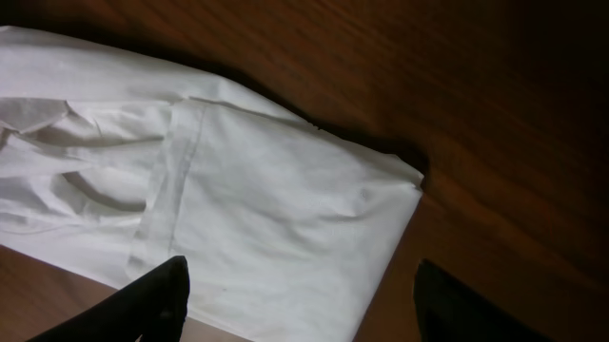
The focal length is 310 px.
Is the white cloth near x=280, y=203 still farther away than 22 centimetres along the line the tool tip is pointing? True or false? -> false
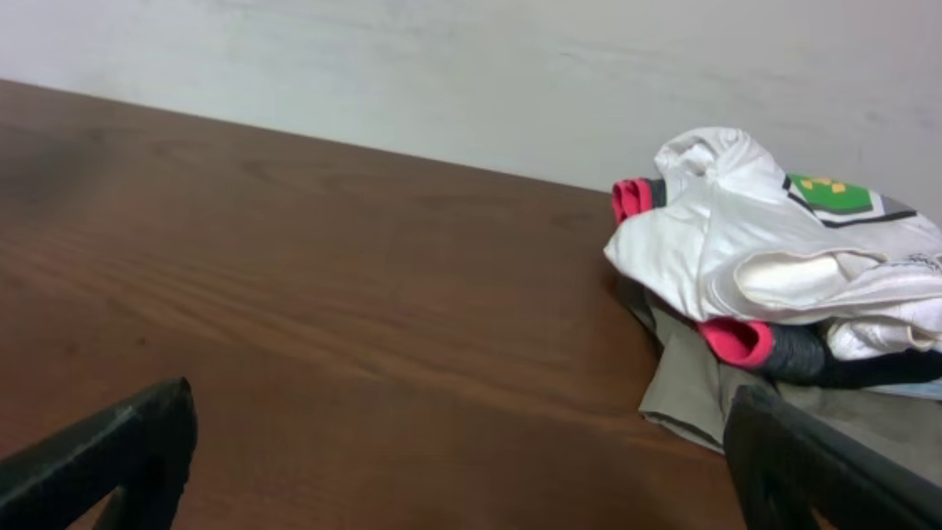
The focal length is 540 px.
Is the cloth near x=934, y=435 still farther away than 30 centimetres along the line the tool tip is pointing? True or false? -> false
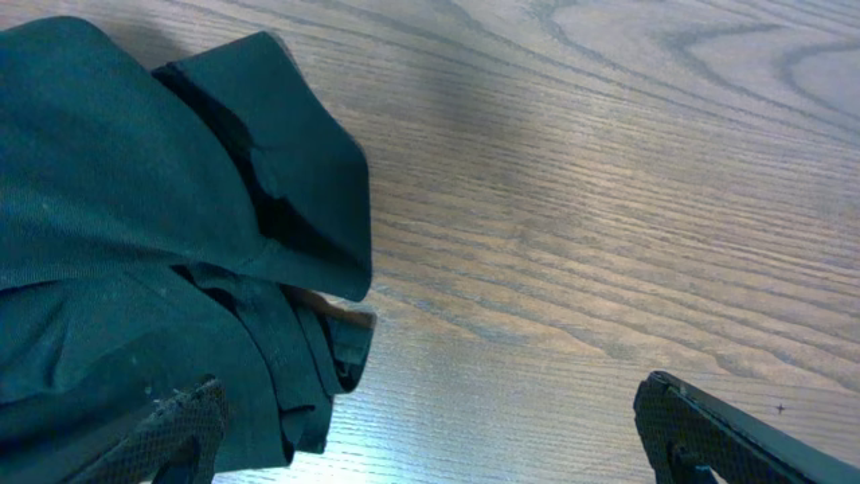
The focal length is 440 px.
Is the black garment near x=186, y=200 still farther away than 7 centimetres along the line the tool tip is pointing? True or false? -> true
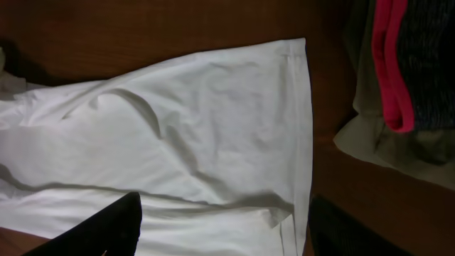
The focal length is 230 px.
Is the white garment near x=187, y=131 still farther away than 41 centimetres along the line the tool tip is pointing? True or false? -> false
